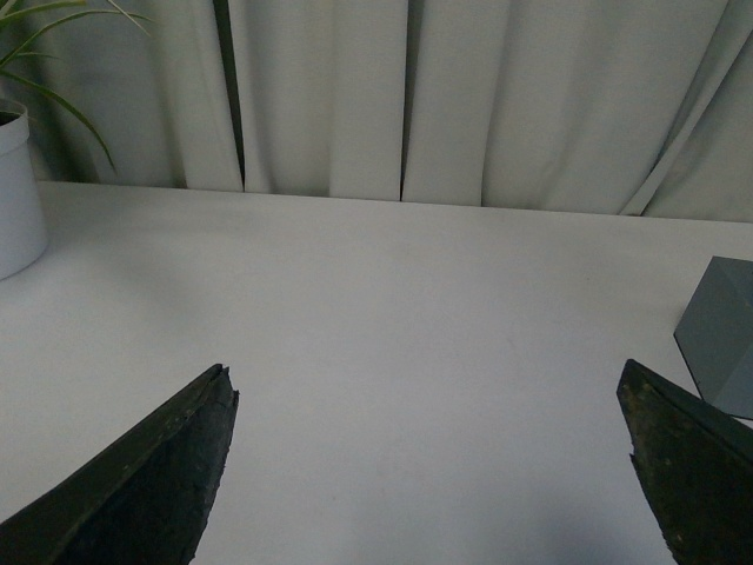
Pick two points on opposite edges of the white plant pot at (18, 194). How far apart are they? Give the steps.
Real size ≈ 14.9 cm
Edge pixels: (23, 106), (23, 268)
Size in pixels = 268 − 106 = 162 px
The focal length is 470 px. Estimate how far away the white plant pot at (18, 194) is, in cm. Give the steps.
Depth = focal length × real size / size in pixels = 470 × 14.9 / 162 = 43.2 cm
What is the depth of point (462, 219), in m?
0.59
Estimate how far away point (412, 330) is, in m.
0.42
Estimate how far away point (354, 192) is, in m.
0.61
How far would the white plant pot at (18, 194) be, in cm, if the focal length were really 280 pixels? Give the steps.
Depth = focal length × real size / size in pixels = 280 × 14.9 / 162 = 25.8 cm
